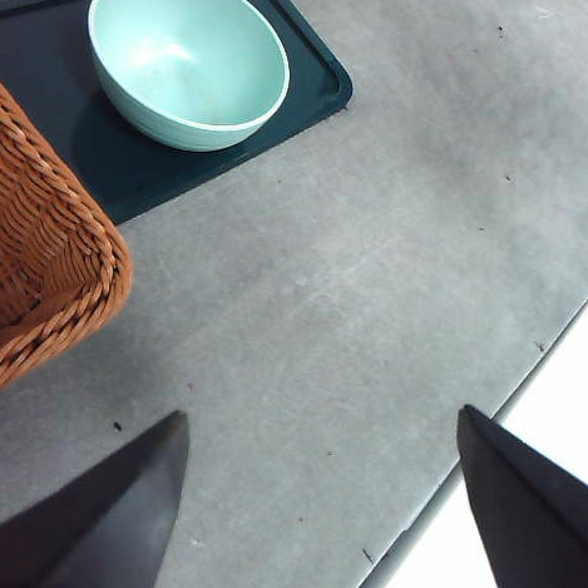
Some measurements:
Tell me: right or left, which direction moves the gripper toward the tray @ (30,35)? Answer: left
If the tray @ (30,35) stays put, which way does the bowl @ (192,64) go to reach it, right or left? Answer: left
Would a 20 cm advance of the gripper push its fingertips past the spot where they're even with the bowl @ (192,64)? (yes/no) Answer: no
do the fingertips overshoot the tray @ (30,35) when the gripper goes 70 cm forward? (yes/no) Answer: yes
